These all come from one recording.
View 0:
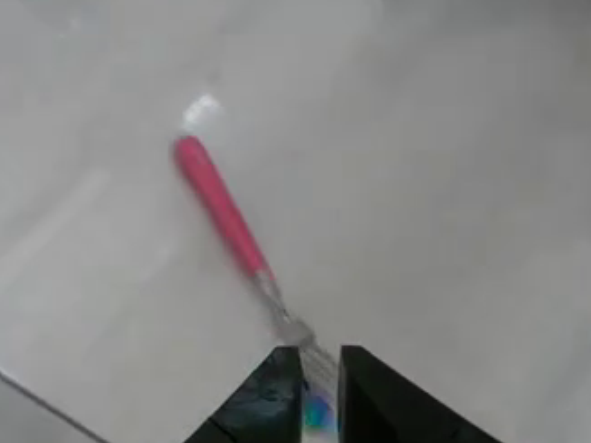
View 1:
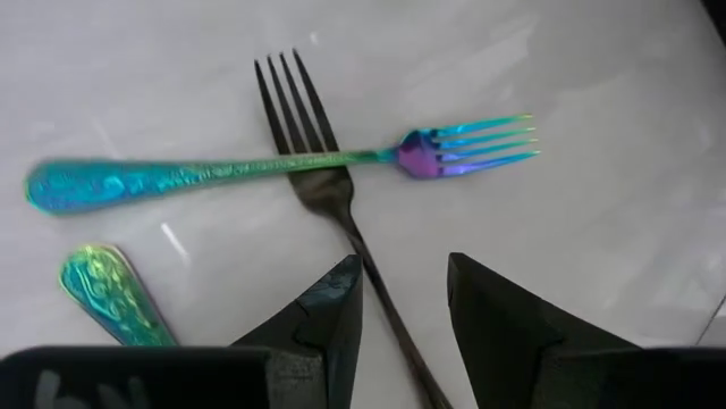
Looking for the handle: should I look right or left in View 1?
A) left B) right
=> A
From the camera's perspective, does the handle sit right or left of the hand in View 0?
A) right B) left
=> B
